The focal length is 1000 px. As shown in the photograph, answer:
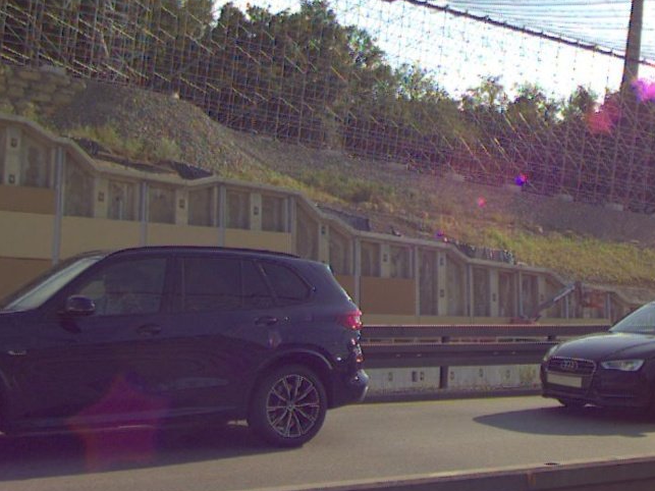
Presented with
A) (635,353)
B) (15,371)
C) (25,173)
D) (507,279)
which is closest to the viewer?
(15,371)

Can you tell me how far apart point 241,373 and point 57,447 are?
167 centimetres

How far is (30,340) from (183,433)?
1851 mm

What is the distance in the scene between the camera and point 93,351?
824cm

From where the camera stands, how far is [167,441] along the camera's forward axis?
873 centimetres

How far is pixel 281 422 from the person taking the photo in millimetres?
9198

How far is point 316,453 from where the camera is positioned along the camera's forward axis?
835 cm

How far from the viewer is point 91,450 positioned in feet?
27.5

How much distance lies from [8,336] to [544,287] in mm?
71244

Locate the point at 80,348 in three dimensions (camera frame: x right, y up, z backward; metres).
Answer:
(-2.02, -0.81, -8.22)

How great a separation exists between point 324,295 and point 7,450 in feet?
10.4

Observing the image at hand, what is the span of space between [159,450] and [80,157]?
50.0 m

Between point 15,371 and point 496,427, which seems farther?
point 496,427

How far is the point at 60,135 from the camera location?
55867mm

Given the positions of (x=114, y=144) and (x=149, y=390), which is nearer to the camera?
(x=149, y=390)

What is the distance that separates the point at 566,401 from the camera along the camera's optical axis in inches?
488

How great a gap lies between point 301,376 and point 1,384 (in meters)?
2.62

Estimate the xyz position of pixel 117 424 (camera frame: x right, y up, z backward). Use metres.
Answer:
(-2.05, -1.68, -9.77)

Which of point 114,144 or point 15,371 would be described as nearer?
point 15,371

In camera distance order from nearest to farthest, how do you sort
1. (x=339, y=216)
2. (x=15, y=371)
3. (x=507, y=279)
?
(x=15, y=371), (x=339, y=216), (x=507, y=279)

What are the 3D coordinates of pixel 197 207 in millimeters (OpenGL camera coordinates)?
(-7867, 2206, -60685)

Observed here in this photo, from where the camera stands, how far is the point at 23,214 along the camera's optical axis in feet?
177

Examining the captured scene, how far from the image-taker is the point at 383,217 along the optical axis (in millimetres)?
69415
